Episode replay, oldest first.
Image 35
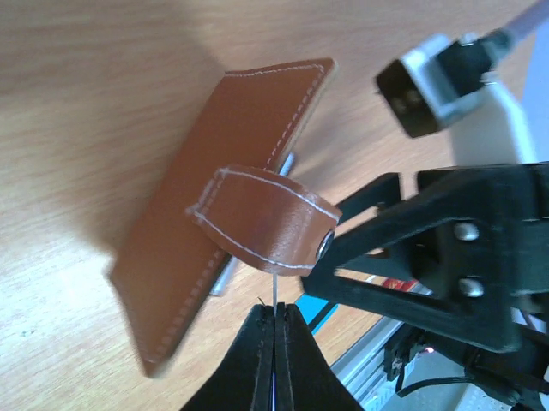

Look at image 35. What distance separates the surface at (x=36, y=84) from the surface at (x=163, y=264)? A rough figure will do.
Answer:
82 mm
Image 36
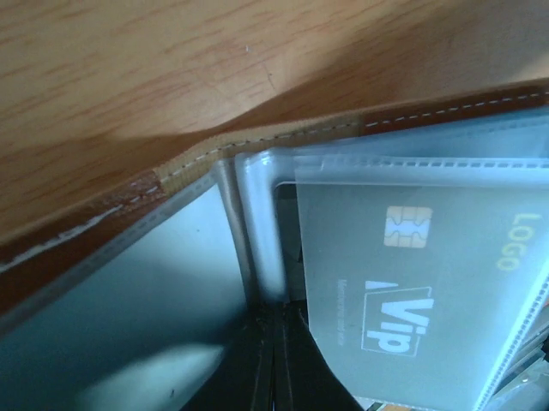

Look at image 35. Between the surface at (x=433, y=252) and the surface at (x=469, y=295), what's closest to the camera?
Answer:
It's the surface at (x=469, y=295).
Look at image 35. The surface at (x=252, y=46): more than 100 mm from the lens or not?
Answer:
yes
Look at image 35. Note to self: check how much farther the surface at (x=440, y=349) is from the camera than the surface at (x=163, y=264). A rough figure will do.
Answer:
Around 315 mm deeper.
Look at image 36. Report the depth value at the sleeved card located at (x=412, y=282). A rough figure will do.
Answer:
Its depth is about 75 mm.
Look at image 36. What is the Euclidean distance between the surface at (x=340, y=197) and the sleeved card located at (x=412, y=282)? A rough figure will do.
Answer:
About 28 mm.
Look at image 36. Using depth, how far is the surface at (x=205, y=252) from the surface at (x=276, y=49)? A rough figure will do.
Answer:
approx 42 mm
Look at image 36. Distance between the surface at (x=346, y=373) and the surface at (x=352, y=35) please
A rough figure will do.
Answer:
I'd say 93 mm.
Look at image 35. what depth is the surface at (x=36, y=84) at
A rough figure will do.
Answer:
Maybe 124 mm.
